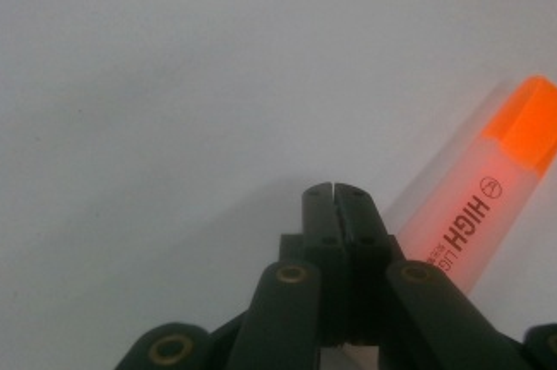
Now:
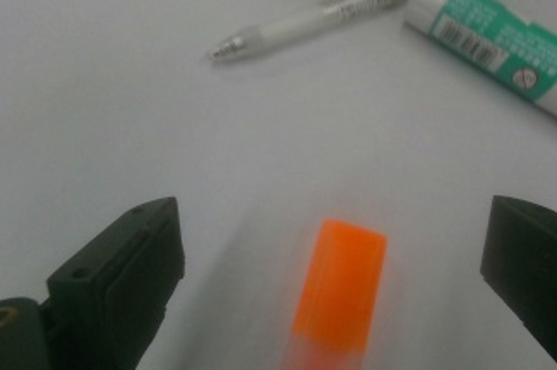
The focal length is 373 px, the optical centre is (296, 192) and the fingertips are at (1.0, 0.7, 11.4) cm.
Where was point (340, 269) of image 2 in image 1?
[541, 112]
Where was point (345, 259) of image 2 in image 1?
[546, 107]
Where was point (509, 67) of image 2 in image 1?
out of view
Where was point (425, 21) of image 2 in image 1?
out of view
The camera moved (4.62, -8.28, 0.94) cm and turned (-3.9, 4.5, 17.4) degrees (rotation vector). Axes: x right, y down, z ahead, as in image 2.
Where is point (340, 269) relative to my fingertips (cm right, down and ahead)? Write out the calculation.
In image 1: (541, 112)
Lens distortion: small
Without the rotation = (541, 112) rotated by (3.9, -4.5, -17.4) degrees = (469, 25)
Parallax in y = 25 - 269 = -244 px
Pixels from centre = 25 - 192 = -167 px
Depth = (focal length * move down - pixels from centre * move ahead) / parallax = (373 * (-8.28) - (-167) * 0.94) / (-244) = (-3088.44 - (-156.98)) / (-244) = -2931.46 / (-244) = 12.0 cm
Right of the camera = (x - centre x) * depth / focal length = (340 - 296) * 12.0 / 373 = 1.4 cm
Down from the camera = (y - centre y) * depth / focal length = (269 - 192) * 12.0 / 373 = 2.5 cm
From the fingertips = (right, down, depth) - fingertips = (1.4, 2.5, 12.0) - (1.0, 0.7, 11.4) = (0.4, 1.8, 0.6) cm
Between the fingers? no
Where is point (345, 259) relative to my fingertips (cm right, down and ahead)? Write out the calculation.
In image 1: (546, 107)
Lens distortion: small
Without the rotation = (546, 107) rotated by (3.9, -4.5, -17.4) degrees = (472, 19)
Parallax in y = 19 - 259 = -240 px
Pixels from centre = 19 - 192 = -173 px
Depth = (focal length * move down - pixels from centre * move ahead) / parallax = (373 * (-8.28) - (-173) * 0.94) / (-240) = (-3088.44 - (-162.62)) / (-240) = -2925.82 / (-240) = 12.2 cm
Right of the camera = (x - centre x) * depth / focal length = (345 - 296) * 12.2 / 373 = 1.6 cm
Down from the camera = (y - centre y) * depth / focal length = (259 - 192) * 12.2 / 373 = 2.2 cm
From the fingertips = (right, down, depth) - fingertips = (1.6, 2.2, 12.2) - (1.0, 0.7, 11.4) = (0.6, 1.5, 0.8) cm
Between the fingers? maybe
